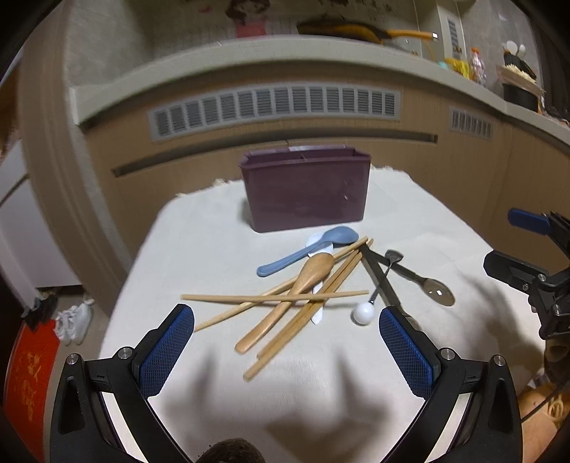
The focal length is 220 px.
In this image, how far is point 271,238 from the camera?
31.9cm

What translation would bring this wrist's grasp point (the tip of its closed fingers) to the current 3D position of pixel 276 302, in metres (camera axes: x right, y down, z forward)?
(-0.010, 0.031, 0.094)

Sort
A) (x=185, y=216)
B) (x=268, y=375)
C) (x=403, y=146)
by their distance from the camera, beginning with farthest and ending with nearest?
(x=403, y=146) → (x=185, y=216) → (x=268, y=375)

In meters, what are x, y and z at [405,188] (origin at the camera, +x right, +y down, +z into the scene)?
(0.270, -0.117, 0.435)

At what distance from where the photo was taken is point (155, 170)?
1.419 ft

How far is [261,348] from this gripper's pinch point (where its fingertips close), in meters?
0.085

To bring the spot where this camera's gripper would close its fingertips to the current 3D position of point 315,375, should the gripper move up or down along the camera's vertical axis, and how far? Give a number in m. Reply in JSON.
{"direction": "down", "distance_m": 0.079}

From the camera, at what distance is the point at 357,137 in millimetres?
468

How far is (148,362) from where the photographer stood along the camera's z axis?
2.43 inches

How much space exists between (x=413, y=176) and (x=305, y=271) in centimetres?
50.9

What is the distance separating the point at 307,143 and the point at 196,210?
0.283 m

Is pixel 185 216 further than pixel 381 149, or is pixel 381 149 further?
pixel 381 149

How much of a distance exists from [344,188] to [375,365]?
234mm

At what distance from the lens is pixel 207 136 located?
413mm

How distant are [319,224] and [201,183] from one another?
30.7 cm

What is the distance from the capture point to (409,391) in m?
0.131

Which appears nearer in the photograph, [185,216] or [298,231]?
[298,231]

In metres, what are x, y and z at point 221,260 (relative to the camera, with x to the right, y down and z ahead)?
(-0.087, 0.026, 0.287)

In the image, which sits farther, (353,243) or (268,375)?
(353,243)

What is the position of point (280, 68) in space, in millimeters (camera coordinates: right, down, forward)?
(-11, -354, 351)

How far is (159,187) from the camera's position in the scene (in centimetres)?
45.7

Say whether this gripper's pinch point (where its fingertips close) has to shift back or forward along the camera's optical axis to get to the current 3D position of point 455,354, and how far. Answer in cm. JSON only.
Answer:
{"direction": "back", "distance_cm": 7.1}

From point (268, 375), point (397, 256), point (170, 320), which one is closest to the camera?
point (170, 320)

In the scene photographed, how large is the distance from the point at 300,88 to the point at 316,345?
0.461m

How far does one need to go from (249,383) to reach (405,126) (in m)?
0.612

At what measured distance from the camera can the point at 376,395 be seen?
5.35 inches

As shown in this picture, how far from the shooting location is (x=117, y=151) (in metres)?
0.381
